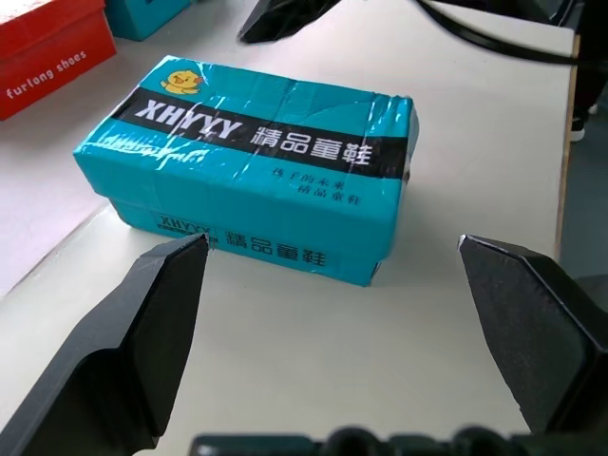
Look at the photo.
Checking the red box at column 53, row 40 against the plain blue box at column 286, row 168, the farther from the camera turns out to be the red box.
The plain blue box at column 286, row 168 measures 14.9 centimeters across.
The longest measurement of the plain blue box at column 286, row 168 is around 22.0 centimeters.
